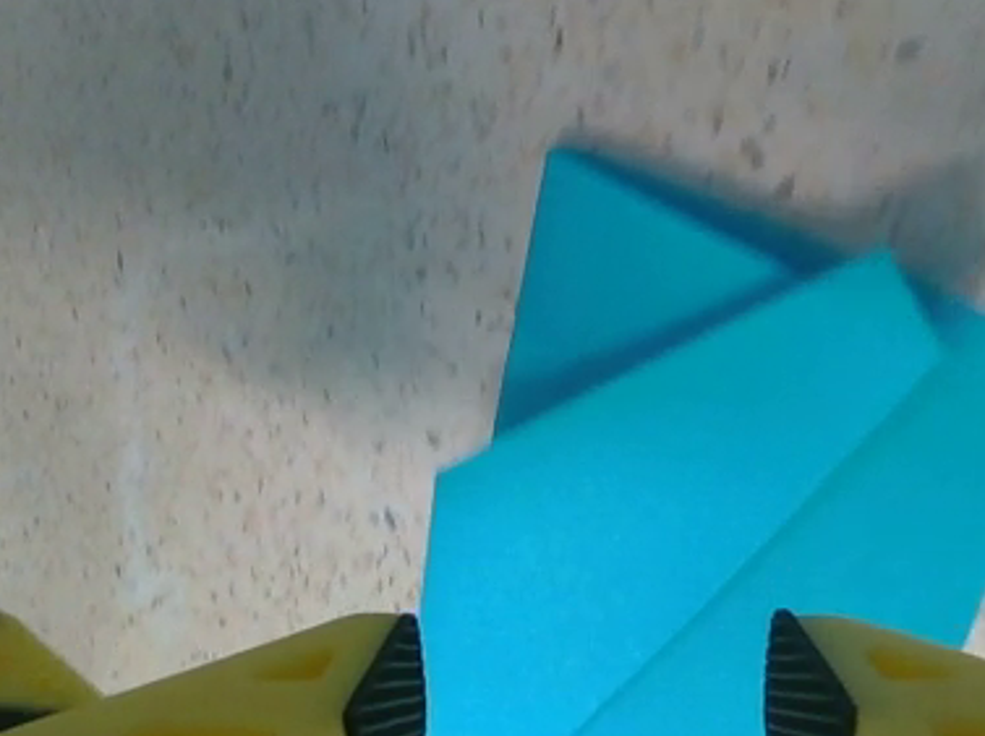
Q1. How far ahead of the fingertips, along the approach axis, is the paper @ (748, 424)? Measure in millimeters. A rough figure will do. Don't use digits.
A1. fifty-eight millimetres

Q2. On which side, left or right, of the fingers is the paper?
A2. right

